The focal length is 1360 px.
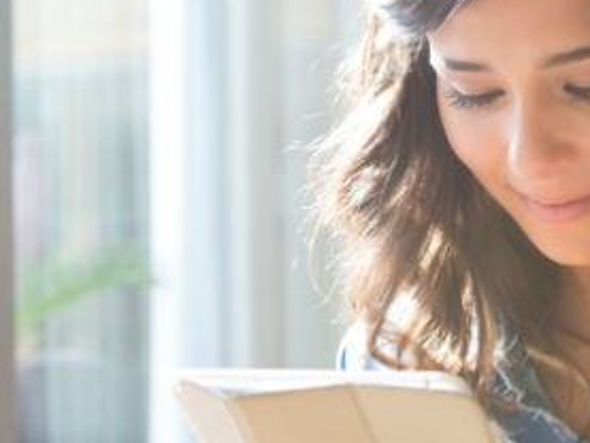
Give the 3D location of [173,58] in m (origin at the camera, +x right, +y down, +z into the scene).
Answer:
(-0.19, -0.25, 2.08)

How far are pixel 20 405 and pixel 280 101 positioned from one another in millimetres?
624

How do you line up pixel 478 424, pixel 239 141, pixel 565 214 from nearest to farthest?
pixel 478 424 < pixel 565 214 < pixel 239 141

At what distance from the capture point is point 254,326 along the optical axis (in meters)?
1.93

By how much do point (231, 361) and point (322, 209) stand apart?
38.4 inches

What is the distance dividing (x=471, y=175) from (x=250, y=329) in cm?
98

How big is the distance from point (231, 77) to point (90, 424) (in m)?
0.59

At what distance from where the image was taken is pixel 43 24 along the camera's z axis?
2.14m

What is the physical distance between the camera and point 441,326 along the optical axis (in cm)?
100

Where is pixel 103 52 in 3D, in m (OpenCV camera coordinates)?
(-0.31, -0.27, 2.16)

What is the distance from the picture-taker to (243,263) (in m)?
1.94

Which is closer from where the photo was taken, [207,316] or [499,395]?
[499,395]

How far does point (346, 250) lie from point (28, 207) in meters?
1.13

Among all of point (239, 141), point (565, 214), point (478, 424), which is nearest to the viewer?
point (478, 424)

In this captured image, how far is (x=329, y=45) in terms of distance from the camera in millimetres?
1863

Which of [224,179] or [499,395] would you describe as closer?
[499,395]

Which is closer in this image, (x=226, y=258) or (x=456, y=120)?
(x=456, y=120)

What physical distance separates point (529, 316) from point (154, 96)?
1211 millimetres

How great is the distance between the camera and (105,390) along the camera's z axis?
2.14m

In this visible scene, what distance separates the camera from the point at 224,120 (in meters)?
2.05

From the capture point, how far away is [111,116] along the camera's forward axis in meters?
2.15

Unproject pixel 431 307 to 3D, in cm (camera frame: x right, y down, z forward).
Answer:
(10, 6, 100)

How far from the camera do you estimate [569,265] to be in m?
0.96
